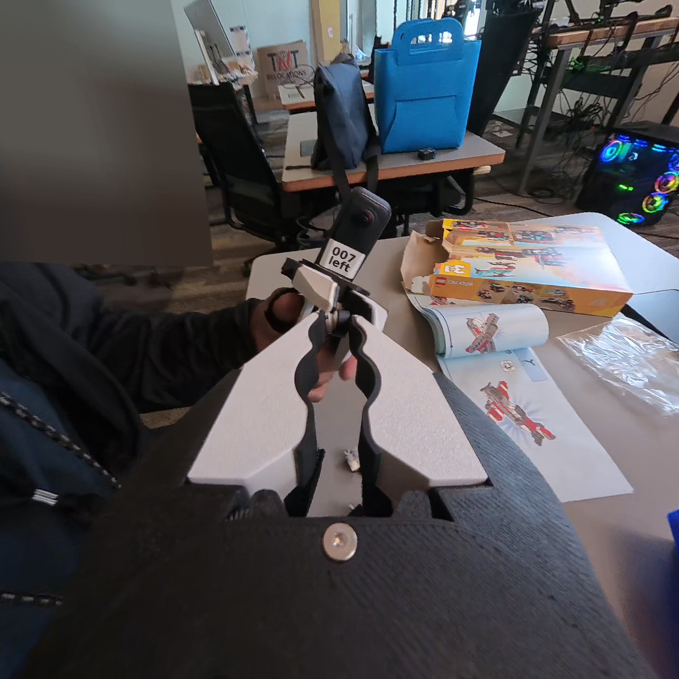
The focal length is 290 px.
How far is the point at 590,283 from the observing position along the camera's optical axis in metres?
0.410

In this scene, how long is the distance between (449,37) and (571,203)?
2038mm

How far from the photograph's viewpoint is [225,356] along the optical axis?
12.91 inches

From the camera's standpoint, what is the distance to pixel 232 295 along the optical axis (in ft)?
6.054

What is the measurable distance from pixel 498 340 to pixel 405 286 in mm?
188

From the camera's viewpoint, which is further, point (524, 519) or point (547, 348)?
point (547, 348)

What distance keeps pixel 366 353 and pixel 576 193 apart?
3159mm

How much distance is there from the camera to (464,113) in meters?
0.963

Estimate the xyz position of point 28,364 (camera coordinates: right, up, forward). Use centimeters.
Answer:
(-24.7, -2.0, 23.2)

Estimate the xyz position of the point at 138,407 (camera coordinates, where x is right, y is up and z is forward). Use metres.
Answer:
(-0.233, -0.079, 0.339)

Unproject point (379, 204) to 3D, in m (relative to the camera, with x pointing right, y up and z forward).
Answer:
(0.037, 0.123, 0.266)

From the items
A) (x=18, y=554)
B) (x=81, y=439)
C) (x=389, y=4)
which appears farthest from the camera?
(x=389, y=4)

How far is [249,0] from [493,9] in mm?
5474

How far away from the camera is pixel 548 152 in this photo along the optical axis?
2.922m

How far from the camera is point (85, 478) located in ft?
0.783

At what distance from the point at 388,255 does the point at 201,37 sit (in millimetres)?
4003

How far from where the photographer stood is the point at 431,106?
95.1cm

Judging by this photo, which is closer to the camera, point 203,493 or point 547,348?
point 203,493

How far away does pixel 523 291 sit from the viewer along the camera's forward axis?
43.7 centimetres

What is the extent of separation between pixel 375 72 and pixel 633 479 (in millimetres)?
1310

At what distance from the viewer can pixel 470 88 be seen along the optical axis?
0.920 m

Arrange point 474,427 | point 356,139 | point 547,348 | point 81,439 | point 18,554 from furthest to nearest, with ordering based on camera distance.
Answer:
point 356,139
point 547,348
point 81,439
point 18,554
point 474,427

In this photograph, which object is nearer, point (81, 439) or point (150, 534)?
point (150, 534)
